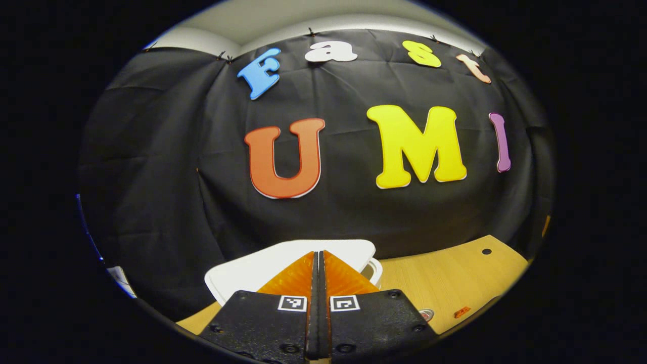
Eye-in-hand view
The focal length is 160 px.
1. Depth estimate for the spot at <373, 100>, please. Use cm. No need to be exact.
47 centimeters.
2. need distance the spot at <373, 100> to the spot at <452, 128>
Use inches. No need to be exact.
12 inches.
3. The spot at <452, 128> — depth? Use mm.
410 millimeters.
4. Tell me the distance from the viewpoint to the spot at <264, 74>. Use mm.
554 millimeters.
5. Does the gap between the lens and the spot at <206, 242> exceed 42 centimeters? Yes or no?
Yes.
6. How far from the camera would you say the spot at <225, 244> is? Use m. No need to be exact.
0.58 meters.
